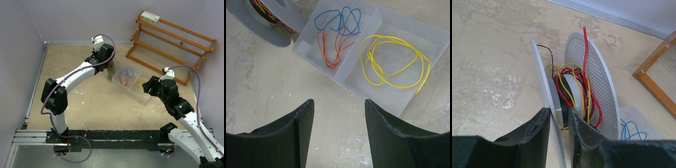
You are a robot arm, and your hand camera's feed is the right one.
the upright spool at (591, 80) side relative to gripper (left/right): right
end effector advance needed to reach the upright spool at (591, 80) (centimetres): 5.1
